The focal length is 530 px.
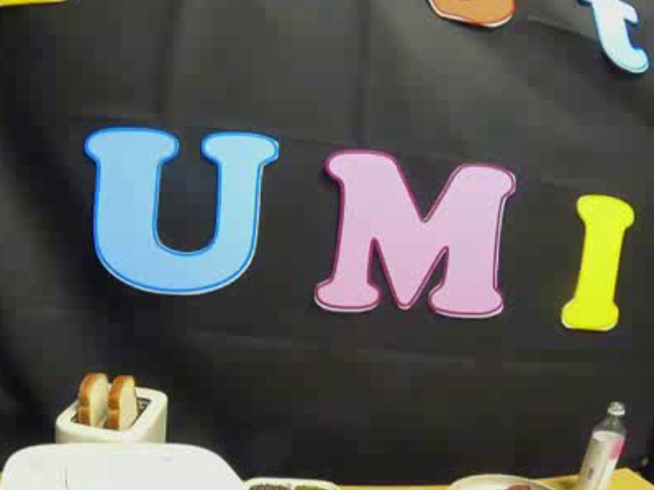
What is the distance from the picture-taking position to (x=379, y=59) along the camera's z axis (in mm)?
923

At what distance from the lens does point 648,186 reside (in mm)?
1028

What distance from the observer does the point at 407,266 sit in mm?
904

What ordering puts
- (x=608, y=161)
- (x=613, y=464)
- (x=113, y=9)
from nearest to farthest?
(x=613, y=464) < (x=113, y=9) < (x=608, y=161)

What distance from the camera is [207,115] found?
33.21 inches

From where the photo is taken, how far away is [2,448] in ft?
2.424

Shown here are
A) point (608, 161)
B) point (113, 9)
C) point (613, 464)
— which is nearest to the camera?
point (613, 464)

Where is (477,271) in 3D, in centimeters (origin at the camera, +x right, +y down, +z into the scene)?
(27.9, 5.1, 93.1)

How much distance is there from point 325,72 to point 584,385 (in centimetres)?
86.1

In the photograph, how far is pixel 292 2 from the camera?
2.929 feet

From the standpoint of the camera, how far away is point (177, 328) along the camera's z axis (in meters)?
0.817

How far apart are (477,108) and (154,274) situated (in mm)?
694

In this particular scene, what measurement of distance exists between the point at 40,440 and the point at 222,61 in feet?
2.727

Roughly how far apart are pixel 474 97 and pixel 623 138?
39.6 centimetres

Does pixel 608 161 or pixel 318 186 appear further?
pixel 608 161

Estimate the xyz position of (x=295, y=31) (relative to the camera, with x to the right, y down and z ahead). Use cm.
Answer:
(-4.0, -44.3, 88.9)

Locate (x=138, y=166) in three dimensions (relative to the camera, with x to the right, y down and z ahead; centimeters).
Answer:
(-30.6, -15.1, 81.2)

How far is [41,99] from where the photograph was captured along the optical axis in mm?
777

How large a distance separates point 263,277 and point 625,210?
79.4 cm

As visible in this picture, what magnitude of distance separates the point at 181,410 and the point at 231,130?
21.47 inches

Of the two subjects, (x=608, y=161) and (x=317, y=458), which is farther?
(x=608, y=161)

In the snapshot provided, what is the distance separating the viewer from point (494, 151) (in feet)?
3.150

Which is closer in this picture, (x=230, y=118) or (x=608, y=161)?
(x=230, y=118)
